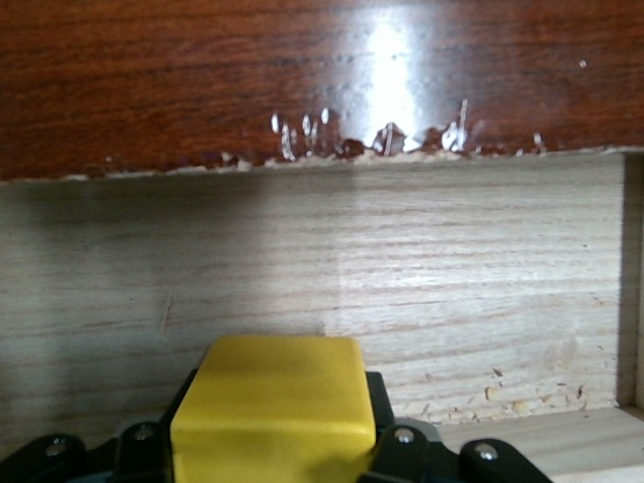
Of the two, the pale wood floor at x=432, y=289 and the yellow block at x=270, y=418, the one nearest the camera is the yellow block.
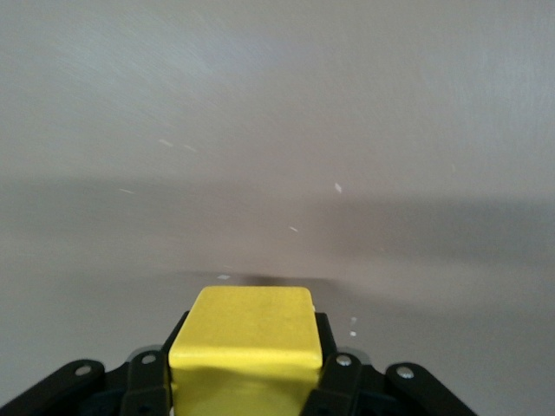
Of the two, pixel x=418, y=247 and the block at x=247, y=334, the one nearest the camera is the block at x=247, y=334.
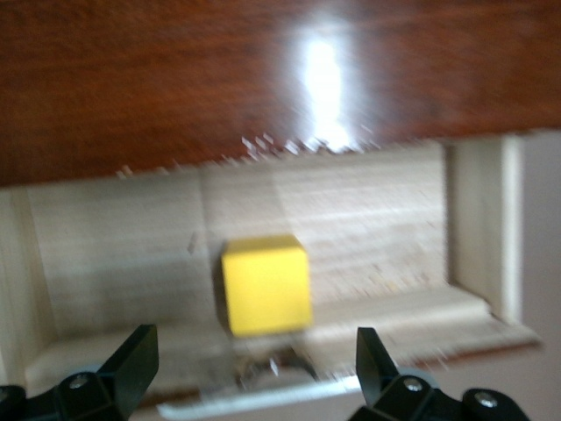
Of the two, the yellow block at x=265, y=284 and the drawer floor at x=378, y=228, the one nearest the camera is the yellow block.
